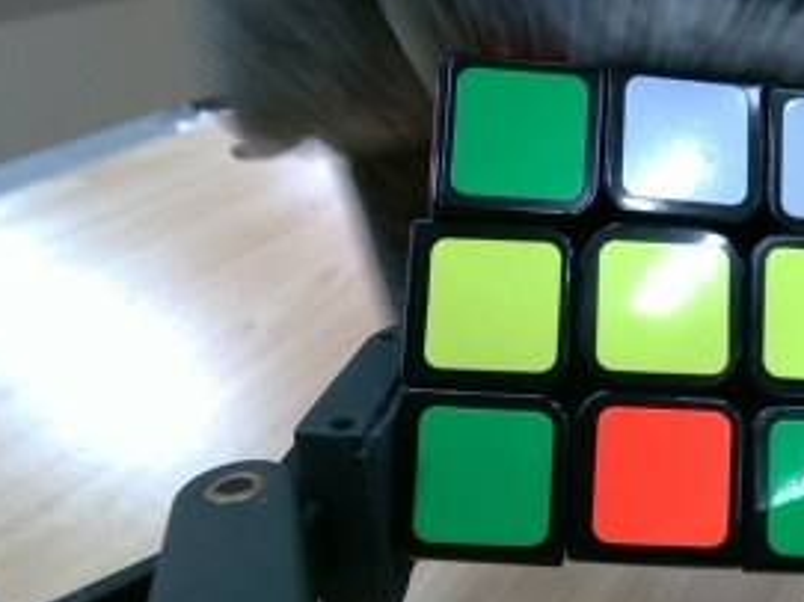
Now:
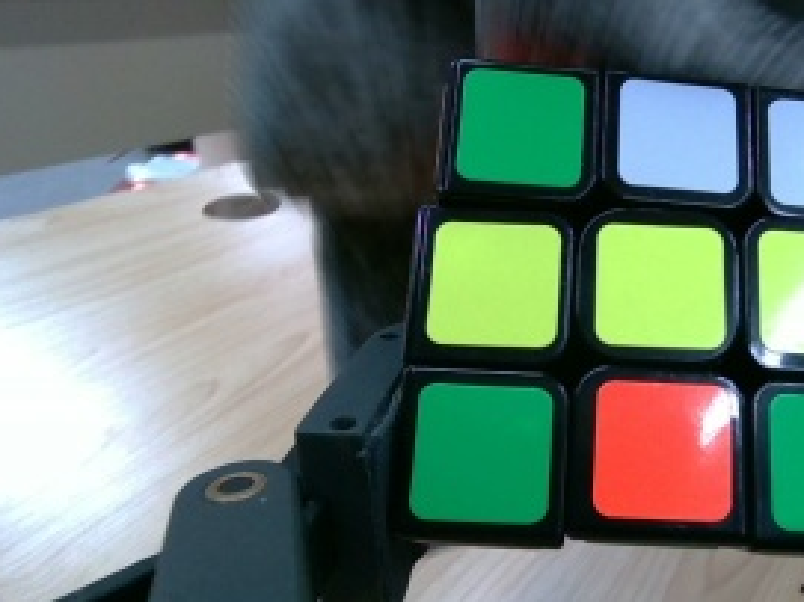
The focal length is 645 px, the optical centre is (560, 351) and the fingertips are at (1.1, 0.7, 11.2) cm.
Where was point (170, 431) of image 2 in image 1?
[209, 374]
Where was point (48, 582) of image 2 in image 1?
[102, 527]
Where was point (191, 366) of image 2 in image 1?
[226, 308]
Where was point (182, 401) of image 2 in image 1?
[219, 344]
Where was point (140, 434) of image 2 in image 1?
[182, 378]
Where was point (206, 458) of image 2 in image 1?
[245, 398]
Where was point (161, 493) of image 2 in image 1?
[204, 437]
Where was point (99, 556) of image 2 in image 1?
[146, 502]
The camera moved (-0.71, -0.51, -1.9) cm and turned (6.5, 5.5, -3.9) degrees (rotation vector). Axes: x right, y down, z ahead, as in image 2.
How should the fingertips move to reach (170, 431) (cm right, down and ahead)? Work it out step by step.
Same point in image 1: (209, 374)
Lens distortion: small
With the camera's turn undone = (209, 374) rotated by (-6.5, -5.5, 3.9) degrees = (117, 424)
Shift in x = 117 - 170 = -53 px
Pixels from centre = 117 - 560 = -443 px
Depth = (focal length * move right - pixels from centre * move ahead) / shift = (645 * (-0.71) - (-443) * (-1.9)) / (-53) = (-457.95 - 841.7) / (-53) = -1299.65 / (-53) = 24.5 cm
Right of the camera = (x - centre x) * depth / focal length = (170 - 560) * 24.5 / 645 = -14.8 cm
Down from the camera = (y - centre y) * depth / focal length = (431 - 351) * 24.5 / 645 = 3.0 cm
From the fingertips = (right, down, depth) - fingertips = (-14.8, 3.0, 24.5) - (1.1, 0.7, 11.2) = (-15.9, 2.3, 13.3) cm
Between the fingers? no
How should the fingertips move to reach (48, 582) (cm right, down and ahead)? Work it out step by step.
Same point in image 1: (102, 527)
Lens distortion: small
With the camera's turn undone = (102, 527) rotated by (-6.5, -5.5, 3.9) degrees = (-34, 588)
Shift in x = -34 - 48 = -82 px
Pixels from centre = -34 - 560 = -594 px
Depth = (focal length * move right - pixels from centre * move ahead) / shift = (645 * (-0.71) - (-594) * (-1.9)) / (-82) = (-457.95 - 1128.6) / (-82) = -1586.55 / (-82) = 19.3 cm
Right of the camera ≈ -15.5 cm
Down from the camera ≈ 7.1 cm
From the fingertips = (right, down, depth) - fingertips = (-15.5, 7.1, 19.3) - (1.1, 0.7, 11.2) = (-16.6, 6.4, 8.1) cm
Between the fingers? no
